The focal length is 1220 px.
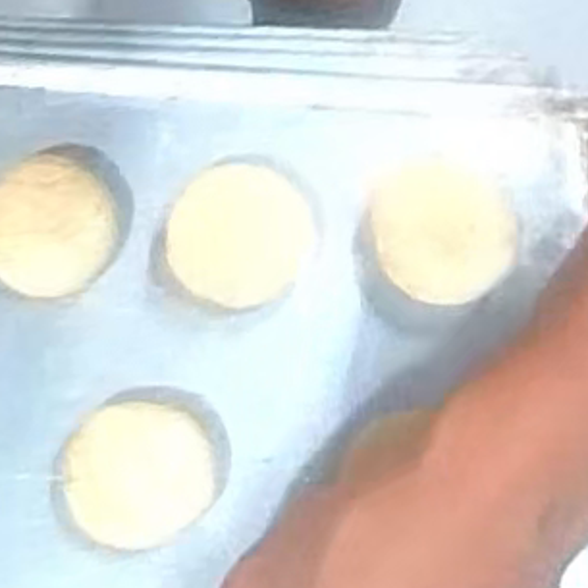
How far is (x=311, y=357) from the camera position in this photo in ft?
1.42

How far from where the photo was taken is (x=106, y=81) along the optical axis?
456 mm

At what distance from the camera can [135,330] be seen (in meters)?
0.44

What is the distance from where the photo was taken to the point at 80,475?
40.1 centimetres

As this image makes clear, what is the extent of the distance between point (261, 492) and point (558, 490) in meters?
0.14

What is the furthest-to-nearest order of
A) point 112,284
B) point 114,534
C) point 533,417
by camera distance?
1. point 112,284
2. point 114,534
3. point 533,417

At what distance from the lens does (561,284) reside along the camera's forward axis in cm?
30.4

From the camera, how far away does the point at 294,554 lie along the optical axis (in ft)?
1.08

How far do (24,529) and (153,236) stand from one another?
0.11m

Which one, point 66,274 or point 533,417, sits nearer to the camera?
point 533,417

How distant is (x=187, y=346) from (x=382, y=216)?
0.274 ft

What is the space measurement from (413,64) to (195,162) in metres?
0.10

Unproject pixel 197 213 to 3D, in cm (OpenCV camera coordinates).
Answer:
(-3.4, -2.9, 43.1)

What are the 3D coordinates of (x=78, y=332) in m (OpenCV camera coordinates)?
(-0.078, 0.014, 0.435)

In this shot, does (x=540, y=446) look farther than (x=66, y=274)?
No

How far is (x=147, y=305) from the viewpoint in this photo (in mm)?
438

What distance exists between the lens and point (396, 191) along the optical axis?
0.44 meters

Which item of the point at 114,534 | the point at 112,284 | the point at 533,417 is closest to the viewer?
the point at 533,417

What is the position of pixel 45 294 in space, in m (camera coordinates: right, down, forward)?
(-0.087, 0.000, 0.420)

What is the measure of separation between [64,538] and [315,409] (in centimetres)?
9.8

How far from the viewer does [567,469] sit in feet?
0.98

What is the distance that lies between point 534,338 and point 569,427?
2.3cm

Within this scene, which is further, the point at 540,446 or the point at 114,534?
the point at 114,534
